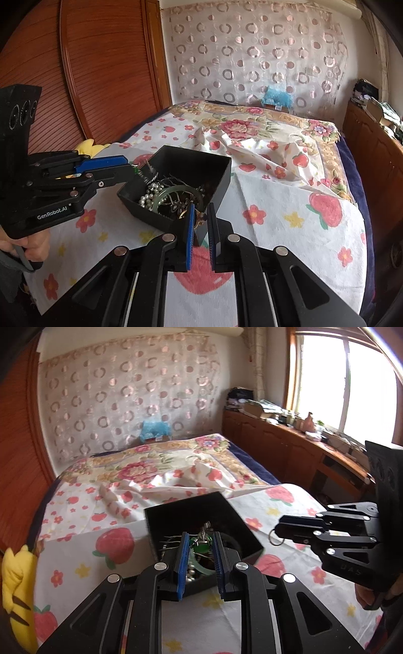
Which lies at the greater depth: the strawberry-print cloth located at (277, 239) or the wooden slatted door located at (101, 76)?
wooden slatted door
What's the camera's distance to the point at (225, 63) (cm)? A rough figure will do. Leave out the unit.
159
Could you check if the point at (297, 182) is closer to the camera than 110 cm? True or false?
True
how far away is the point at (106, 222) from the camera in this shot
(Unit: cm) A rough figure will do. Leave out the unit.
22
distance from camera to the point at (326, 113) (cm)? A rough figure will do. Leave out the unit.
135
